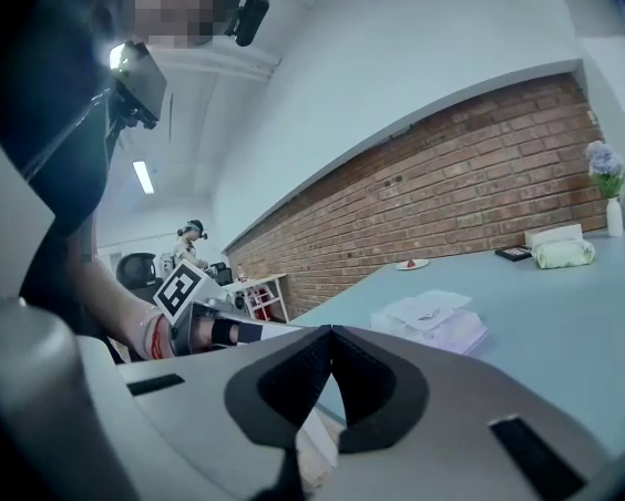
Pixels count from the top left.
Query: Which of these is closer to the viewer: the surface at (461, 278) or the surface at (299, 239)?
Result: surface at (461, 278)
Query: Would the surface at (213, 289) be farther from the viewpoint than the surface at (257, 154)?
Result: no
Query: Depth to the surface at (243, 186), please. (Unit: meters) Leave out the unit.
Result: 2.13
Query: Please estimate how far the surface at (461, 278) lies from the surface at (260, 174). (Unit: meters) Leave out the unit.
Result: 1.85
